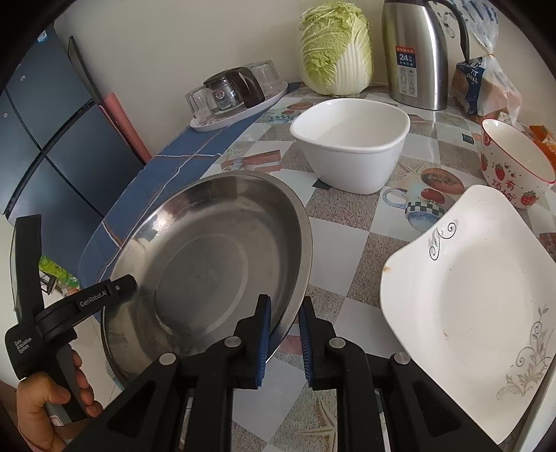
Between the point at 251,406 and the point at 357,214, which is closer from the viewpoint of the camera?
the point at 251,406

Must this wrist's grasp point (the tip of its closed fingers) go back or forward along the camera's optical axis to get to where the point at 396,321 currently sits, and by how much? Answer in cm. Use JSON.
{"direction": "back", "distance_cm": 2.5}

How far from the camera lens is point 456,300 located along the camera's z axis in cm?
11.2

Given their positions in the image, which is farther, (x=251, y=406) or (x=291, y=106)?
(x=291, y=106)

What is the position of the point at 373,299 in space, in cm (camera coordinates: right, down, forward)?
(6.6, 3.9, 14.2)

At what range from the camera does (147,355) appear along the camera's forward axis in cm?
15.3

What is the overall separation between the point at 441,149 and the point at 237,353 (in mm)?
306

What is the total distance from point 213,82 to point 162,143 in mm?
935

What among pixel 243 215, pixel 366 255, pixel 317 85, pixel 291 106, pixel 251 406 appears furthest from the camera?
pixel 291 106

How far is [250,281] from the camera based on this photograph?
0.172m

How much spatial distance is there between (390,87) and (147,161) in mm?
1495

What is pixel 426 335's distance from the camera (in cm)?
10.3

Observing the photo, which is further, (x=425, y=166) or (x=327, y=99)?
(x=327, y=99)

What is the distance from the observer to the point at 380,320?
13.2 cm

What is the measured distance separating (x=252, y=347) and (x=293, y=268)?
0.078m

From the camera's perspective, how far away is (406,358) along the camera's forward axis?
0.208 feet

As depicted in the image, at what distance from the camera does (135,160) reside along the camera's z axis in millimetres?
1051

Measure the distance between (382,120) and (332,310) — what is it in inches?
7.86

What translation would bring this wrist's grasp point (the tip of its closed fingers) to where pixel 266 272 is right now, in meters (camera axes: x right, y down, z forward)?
(-0.013, -0.015, 0.041)

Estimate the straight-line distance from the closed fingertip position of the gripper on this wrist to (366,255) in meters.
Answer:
0.080

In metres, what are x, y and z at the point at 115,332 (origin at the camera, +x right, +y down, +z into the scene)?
(-0.171, 0.090, 0.155)

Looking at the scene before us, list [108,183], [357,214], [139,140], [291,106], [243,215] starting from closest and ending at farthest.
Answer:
1. [357,214]
2. [243,215]
3. [291,106]
4. [108,183]
5. [139,140]

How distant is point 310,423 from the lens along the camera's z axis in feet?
0.343

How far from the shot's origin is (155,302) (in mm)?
193

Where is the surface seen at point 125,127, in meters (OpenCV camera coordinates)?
(-1.008, -0.759, 0.947)

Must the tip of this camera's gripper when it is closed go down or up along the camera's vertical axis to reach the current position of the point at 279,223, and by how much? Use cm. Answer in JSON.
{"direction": "up", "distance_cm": 5.5}

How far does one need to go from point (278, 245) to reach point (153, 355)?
0.514 ft
